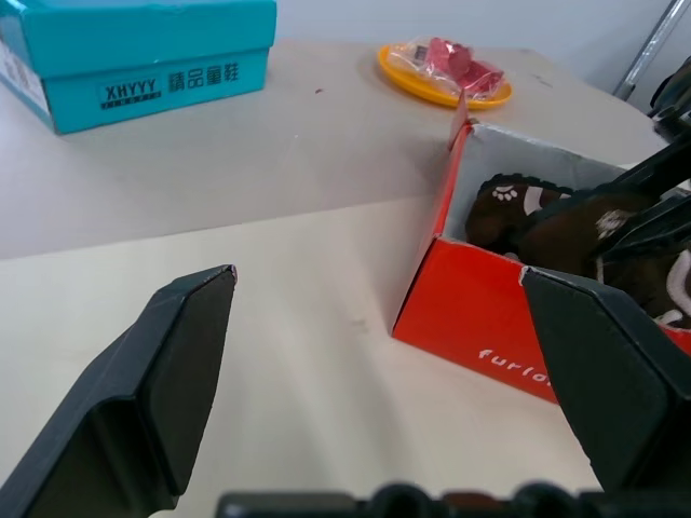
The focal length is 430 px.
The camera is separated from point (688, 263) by 8.6 inches.
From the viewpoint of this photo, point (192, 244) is 11.0 inches away.
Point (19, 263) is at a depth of 9.5 inches.
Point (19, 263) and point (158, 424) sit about 9.5 inches from each other.
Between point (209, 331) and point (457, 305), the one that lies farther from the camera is point (457, 305).
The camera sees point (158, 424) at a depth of 2.4 inches.
